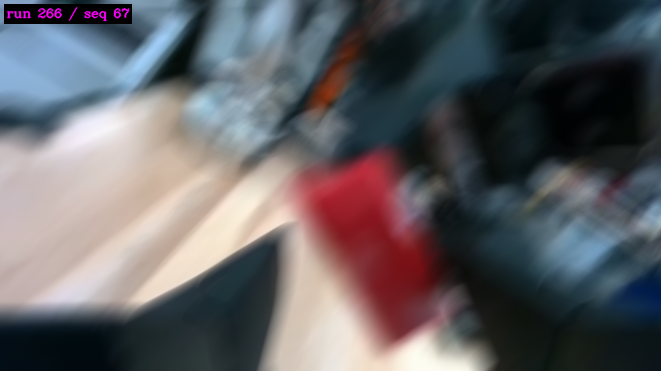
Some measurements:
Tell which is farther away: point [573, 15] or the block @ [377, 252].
Point [573, 15].
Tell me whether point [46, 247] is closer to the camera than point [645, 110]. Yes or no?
No.
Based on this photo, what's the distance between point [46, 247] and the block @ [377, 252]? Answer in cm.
26 centimetres.
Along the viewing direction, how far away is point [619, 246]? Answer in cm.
262 centimetres.
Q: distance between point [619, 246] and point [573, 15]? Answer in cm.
331 centimetres.
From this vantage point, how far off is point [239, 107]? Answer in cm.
41 centimetres.
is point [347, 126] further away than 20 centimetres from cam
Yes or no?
No.
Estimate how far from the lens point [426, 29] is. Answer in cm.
13 centimetres.
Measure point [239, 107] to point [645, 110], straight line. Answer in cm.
38 centimetres.
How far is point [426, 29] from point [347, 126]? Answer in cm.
6 centimetres.
